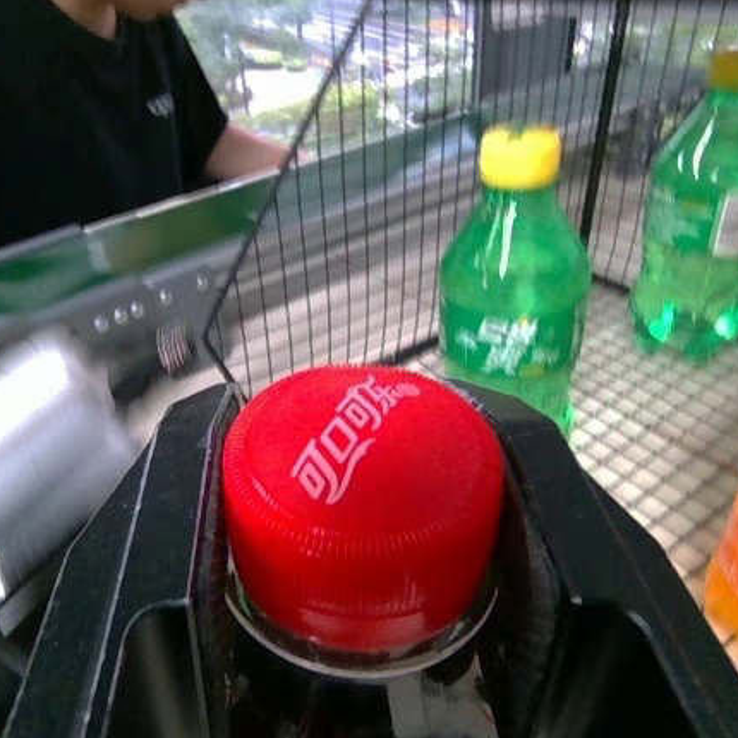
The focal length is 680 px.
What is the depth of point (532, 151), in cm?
24.5
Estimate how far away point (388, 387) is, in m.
0.076
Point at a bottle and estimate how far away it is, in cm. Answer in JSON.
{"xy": [517, 268], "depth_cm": 26.1}
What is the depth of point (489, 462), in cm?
7.1
